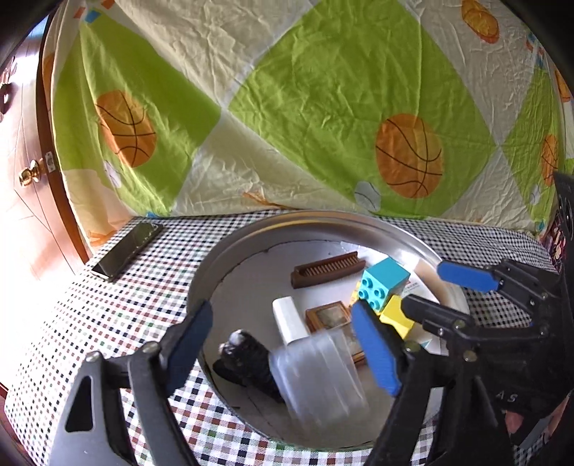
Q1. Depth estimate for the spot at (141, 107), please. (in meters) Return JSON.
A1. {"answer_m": 0.270}

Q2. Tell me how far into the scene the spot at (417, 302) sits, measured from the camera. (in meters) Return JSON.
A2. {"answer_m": 0.116}

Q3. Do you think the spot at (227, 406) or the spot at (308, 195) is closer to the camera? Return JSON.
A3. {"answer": "spot at (227, 406)"}

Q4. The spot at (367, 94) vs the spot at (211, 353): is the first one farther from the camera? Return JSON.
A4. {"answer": true}

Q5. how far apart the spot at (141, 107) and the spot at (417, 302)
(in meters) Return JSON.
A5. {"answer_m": 0.457}

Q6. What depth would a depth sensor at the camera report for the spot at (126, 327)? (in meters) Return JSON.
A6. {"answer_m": 0.204}

